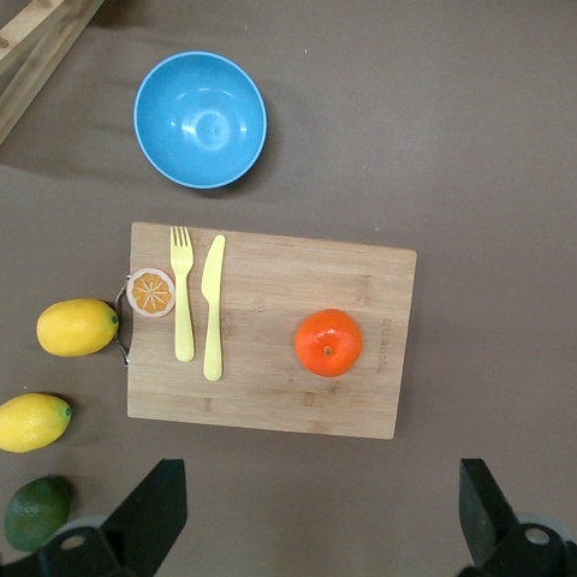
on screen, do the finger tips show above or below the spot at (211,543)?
above
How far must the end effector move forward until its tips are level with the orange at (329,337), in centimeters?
33.7 centimeters
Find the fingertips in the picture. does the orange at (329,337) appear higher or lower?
higher
